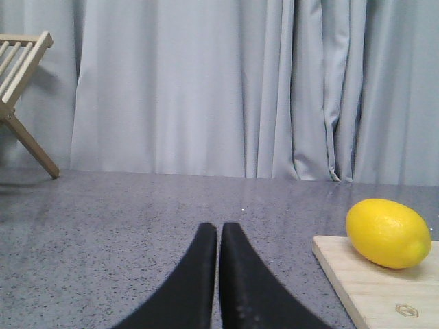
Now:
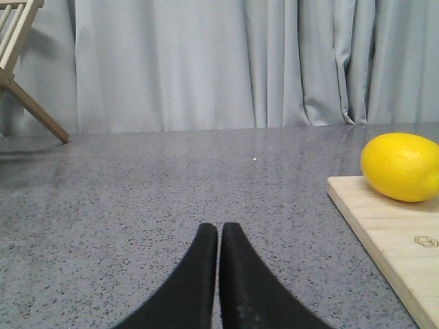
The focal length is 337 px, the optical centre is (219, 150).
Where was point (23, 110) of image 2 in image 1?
[17, 142]
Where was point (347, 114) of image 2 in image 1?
[334, 172]
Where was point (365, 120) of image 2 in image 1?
[351, 178]
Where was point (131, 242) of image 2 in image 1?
[115, 291]
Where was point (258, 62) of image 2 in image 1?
[251, 115]
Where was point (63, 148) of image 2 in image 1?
[52, 183]
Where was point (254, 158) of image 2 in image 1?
[243, 209]
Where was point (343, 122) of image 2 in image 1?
[330, 178]
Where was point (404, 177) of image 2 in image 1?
[386, 244]
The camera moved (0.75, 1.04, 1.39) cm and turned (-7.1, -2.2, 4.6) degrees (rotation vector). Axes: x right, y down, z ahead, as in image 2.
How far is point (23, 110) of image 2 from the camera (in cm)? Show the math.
Same point in image 1: (17, 142)
Lens distortion: small
With the camera's turn undone = (17, 142) rotated by (7.1, 2.2, -4.6) degrees = (31, 116)
Shift in x = 31 - 23 = 8 px, too small to triangulate
Depth ≈ 71.8 cm
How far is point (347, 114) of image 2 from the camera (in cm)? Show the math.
Same point in image 1: (334, 172)
Lens distortion: small
With the camera's turn undone = (334, 172) rotated by (7.1, 2.2, -4.6) degrees = (349, 120)
Shift in y = 120 - 114 = 6 px, too small to triangulate
Depth ≈ 70.3 cm
